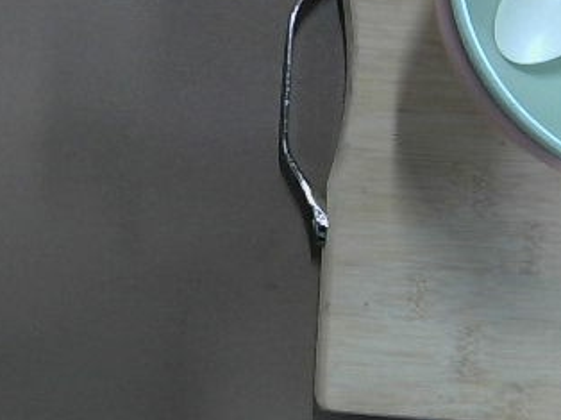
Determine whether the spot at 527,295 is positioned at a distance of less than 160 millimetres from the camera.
no
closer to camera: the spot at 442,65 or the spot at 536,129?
spot at 536,129
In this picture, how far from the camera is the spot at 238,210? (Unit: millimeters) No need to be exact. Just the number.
310
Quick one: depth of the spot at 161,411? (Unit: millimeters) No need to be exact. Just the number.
310
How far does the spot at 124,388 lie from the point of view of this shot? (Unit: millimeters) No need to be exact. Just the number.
309
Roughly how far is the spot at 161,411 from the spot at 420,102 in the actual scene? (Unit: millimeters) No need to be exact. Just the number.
148
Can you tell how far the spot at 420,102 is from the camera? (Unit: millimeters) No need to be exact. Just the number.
300
